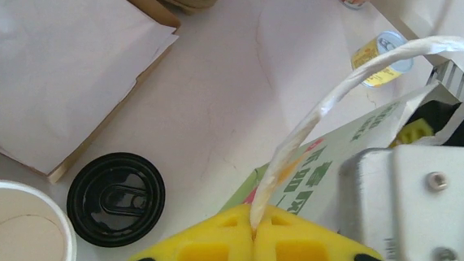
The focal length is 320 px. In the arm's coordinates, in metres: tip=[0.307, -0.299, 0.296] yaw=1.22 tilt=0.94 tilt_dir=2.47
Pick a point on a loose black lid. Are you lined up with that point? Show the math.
Loose black lid: at (115, 200)
Spot straight below the gripper: (148, 241)
Gap right in the image ≈ -0.037 m
Gap up in the image ≈ 0.038 m
Image right, in the arm's axes = (cos(yaw), sin(yaw)) = (cos(1.22), sin(1.22)) = (0.344, 0.939)
Image up, in the arm's axes = (-sin(yaw), cos(yaw)) = (-0.939, 0.344)
Move = gap right · image right + gap up · image up = -0.037 · (0.344, 0.939) + 0.038 · (-0.939, 0.344) = (-0.048, -0.022) m
New position = tip + move = (0.307, -0.299) + (-0.048, -0.022) = (0.259, -0.321) m
Distance to move = √((-0.048)² + (-0.022)²) = 0.053 m
Lined up (within 0.02 m)? 0.053 ≥ 0.02, so no
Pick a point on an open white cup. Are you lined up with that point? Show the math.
Open white cup: at (27, 250)
Spot straight below the gripper: (148, 241)
Gap right in the image ≈ -0.099 m
Gap up in the image ≈ -0.009 m
Image right, in the arm's axes = (cos(yaw), sin(yaw)) = (cos(1.22), sin(1.22)) = (0.344, 0.939)
Image up, in the arm's axes = (-sin(yaw), cos(yaw)) = (-0.939, 0.344)
Move = gap right · image right + gap up · image up = -0.099 · (0.344, 0.939) + (-0.009) · (-0.939, 0.344) = (-0.026, -0.096) m
New position = tip + move = (0.307, -0.299) + (-0.026, -0.096) = (0.281, -0.395) m
Distance to move = √((-0.026)² + (-0.096)²) = 0.099 m
Lined up (within 0.02 m)? 0.099 ≥ 0.02, so no
